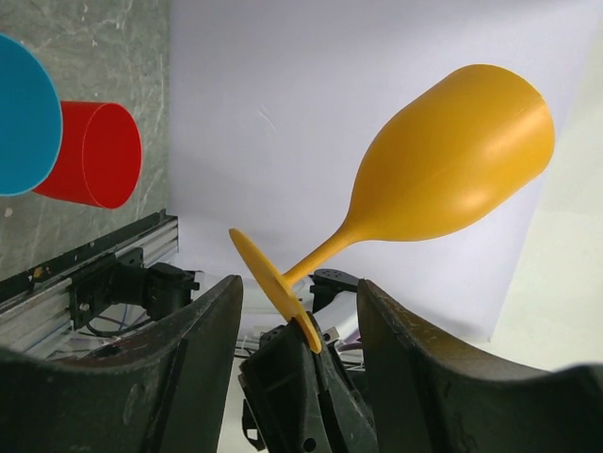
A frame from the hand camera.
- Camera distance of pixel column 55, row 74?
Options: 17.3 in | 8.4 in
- 17.3 in
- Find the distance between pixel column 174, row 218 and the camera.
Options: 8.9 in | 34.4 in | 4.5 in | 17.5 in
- 34.4 in
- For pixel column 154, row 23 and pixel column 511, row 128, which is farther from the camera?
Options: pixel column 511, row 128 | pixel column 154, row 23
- pixel column 154, row 23
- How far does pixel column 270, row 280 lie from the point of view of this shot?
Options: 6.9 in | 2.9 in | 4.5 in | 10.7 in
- 6.9 in
